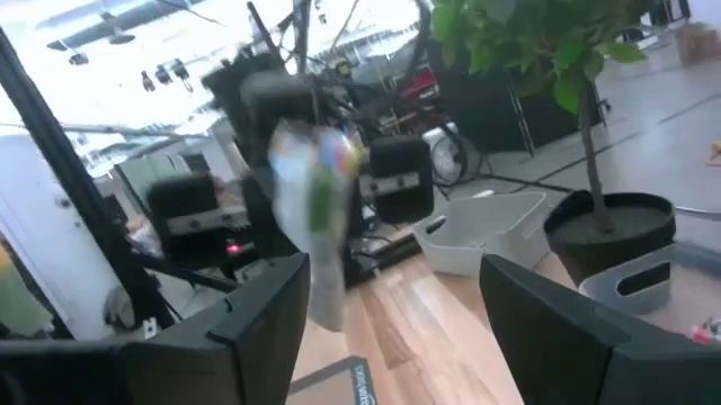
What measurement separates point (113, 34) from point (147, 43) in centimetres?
31.5

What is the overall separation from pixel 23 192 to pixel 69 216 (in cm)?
41.6

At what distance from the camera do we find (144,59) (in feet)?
12.351

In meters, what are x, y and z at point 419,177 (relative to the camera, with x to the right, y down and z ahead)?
(0.041, -0.020, 0.265)

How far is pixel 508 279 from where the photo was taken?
0.294ft

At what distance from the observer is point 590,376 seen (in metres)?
0.063

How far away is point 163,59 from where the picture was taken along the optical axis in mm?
3792

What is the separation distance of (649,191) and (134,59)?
15.483 feet

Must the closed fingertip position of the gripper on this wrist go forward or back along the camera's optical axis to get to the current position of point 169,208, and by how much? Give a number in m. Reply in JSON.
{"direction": "forward", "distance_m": 0.117}

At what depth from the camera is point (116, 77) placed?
12.347 feet

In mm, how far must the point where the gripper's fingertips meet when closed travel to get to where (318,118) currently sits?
171

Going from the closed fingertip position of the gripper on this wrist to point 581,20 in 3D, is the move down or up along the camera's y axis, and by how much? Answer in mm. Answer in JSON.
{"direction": "up", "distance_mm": 171}

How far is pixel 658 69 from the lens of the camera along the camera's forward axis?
4667 millimetres

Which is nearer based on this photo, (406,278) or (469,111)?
(406,278)

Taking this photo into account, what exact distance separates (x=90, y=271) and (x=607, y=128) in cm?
571.2

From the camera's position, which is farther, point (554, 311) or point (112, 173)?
point (112, 173)

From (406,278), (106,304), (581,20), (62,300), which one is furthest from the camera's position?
(106,304)

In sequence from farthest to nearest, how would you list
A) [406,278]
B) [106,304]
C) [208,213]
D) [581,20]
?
[106,304]
[406,278]
[581,20]
[208,213]

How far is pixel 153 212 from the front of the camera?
0.222 metres

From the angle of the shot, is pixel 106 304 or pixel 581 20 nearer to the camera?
pixel 581 20

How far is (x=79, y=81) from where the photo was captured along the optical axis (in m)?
3.717

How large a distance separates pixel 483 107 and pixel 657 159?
5.596 feet

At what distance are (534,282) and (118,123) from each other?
4.708m

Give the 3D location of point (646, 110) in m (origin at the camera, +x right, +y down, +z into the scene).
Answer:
(3.012, -1.003, 3.848)

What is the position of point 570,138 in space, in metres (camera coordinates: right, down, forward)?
(2.372, -0.755, 4.143)

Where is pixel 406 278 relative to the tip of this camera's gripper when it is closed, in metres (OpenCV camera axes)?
(0.070, 0.116, 0.564)

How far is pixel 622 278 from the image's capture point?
337 millimetres
